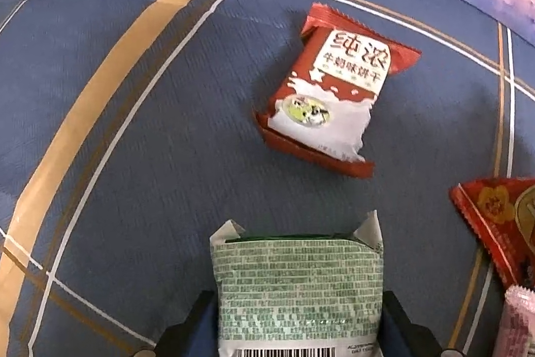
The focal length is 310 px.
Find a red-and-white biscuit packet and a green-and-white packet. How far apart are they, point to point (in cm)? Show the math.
Red-and-white biscuit packet: at (332, 92), depth ≈ 12.0 cm
Green-and-white packet: at (299, 300), depth ≈ 10.0 cm
Gap in the image plane ≈ 8.0 cm
Depth gap = 12.0 − 10.0 = 2.0 cm
Total distance = √(gap in the image plane² + depth gap²) = √(8.0² + 2.0²) = 8.2 cm
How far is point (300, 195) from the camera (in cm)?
13.5
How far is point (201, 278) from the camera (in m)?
0.12
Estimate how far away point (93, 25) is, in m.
0.15
